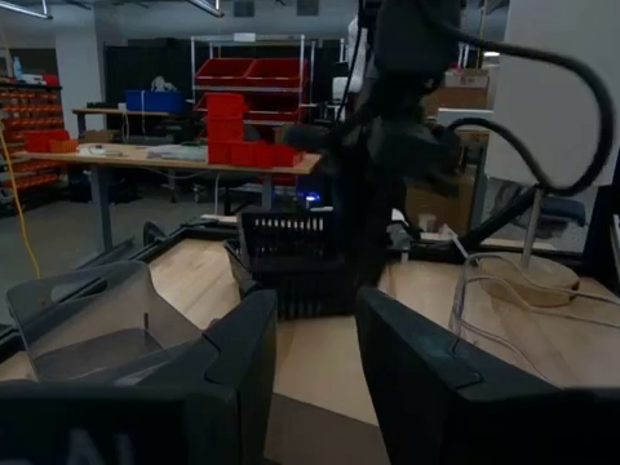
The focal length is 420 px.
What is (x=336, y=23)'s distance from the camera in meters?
4.707

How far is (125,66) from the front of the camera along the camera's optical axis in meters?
4.890

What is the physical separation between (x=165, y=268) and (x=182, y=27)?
5.063 meters

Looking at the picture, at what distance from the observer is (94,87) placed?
4963 millimetres

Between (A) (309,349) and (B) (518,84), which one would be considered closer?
(A) (309,349)

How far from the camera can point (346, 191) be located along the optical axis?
39.8cm

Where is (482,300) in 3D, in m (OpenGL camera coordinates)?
(0.244, -0.096, -0.606)

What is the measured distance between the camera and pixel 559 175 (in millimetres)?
566

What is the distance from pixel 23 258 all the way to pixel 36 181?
5.228 ft

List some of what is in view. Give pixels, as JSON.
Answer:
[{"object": "black slatted basket", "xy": [283, 252]}]

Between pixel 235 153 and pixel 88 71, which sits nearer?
pixel 235 153

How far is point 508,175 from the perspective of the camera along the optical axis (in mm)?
602

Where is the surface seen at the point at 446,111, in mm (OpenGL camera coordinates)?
(725, 645, -2278)

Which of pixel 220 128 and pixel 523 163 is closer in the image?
pixel 523 163

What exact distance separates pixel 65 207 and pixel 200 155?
7.713ft

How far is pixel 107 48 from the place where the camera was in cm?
488.7

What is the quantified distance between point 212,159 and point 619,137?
2.159 m

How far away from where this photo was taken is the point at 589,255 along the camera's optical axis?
27.42 inches
